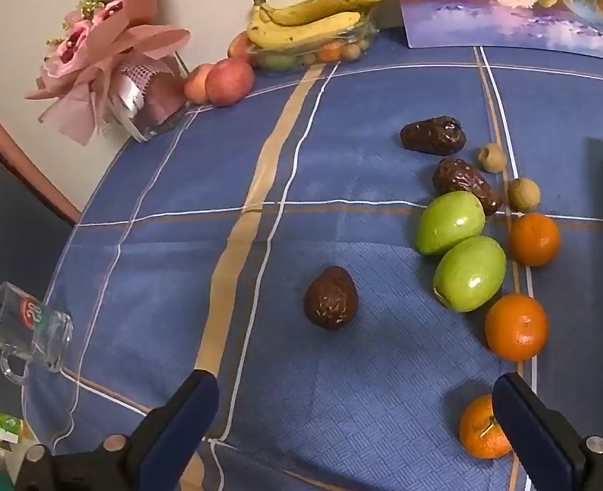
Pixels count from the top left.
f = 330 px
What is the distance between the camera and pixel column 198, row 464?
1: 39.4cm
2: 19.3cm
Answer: 2: 19.3cm
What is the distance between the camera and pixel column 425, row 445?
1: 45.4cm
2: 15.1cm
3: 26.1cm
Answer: 2: 15.1cm
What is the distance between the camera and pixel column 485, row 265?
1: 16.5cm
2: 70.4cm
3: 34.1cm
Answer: 1: 16.5cm
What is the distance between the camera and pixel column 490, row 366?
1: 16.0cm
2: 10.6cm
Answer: 1: 16.0cm
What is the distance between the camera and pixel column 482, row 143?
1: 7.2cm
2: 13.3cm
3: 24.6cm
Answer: 3: 24.6cm
